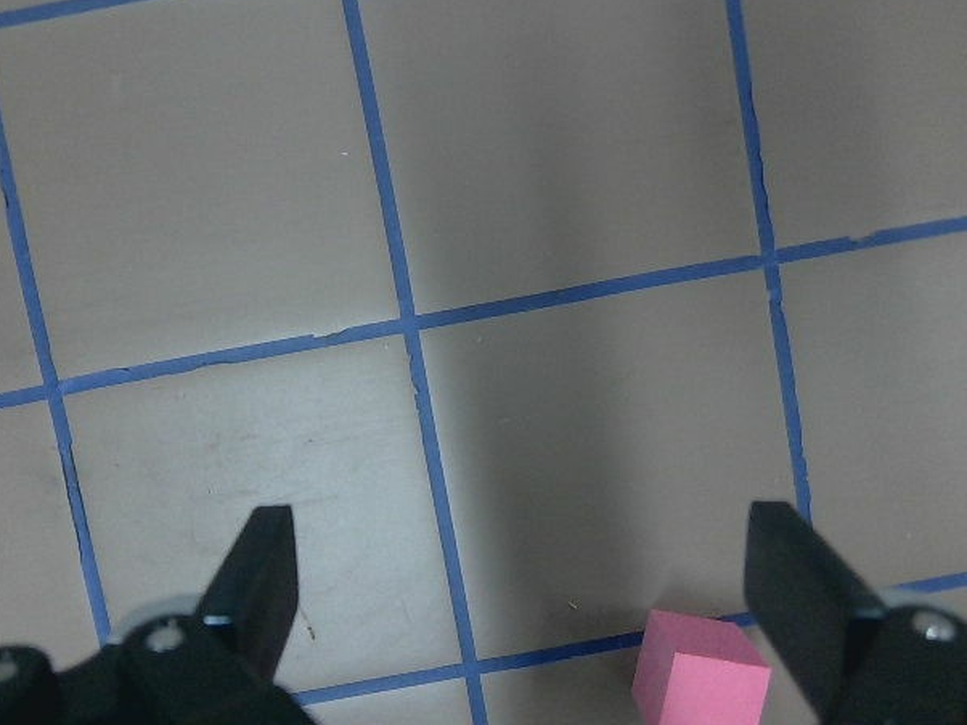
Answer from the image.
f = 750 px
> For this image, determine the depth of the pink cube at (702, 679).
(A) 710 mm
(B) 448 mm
(B)
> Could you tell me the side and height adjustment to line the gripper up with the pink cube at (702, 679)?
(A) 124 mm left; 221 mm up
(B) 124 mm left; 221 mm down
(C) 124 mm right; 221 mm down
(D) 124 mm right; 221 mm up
(C)
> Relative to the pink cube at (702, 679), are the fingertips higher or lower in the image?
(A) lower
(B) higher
(B)
